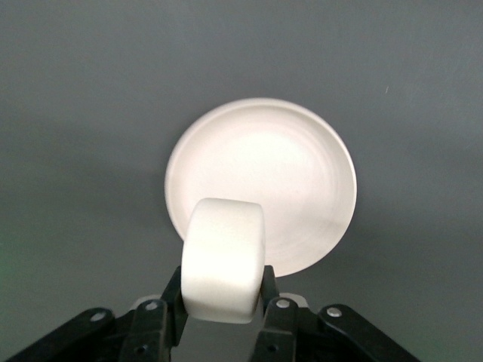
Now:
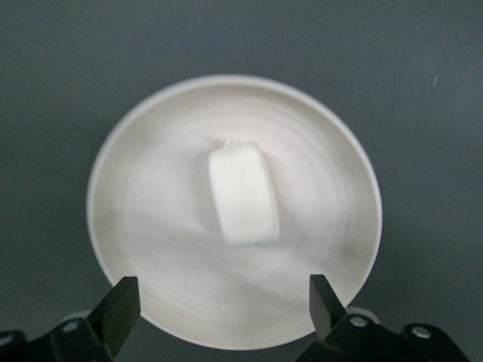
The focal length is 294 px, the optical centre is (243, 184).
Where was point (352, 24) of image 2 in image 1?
[330, 56]
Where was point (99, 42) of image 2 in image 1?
[162, 79]
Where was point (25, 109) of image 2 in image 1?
[112, 127]
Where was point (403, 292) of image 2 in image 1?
[378, 234]
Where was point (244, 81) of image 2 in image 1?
[262, 100]
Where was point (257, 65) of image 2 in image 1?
[269, 87]
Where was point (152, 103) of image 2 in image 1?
[203, 118]
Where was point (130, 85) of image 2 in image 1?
[184, 106]
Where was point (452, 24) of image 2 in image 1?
[394, 53]
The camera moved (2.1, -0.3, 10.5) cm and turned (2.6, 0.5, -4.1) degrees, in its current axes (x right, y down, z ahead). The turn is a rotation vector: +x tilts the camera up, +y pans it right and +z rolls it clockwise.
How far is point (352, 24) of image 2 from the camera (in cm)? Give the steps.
Same point in image 1: (330, 56)
Lens distortion: small
Corrected for the turn = (330, 56) rotated by (-2.6, -0.5, 4.1) degrees = (334, 78)
Parallax in y = 78 - 24 = 54 px
Pixels from centre = 78 - 184 = -106 px
Depth = (focal length * move down - pixels from centre * move ahead) / parallax = (294 * (-0.3) - (-106) * 10.5) / 54 = (-88.2 - (-1113)) / 54 = 1024.8 / 54 = 19.0 cm
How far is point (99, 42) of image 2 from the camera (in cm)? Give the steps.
Same point in image 1: (162, 79)
Lens distortion: small
Corrected for the turn = (162, 79) rotated by (-2.6, -0.5, 4.1) degrees = (168, 88)
Parallax in x = 168 - 99 = 69 px
Pixels from centre = 168 - 243 = -75 px
Depth = (focal length * move right - pixels from centre * move ahead) / parallax = (294 * 2.1 - (-75) * 10.5) / 69 = (617.4 - (-787.5)) / 69 = 1404.9 / 69 = 20.4 cm
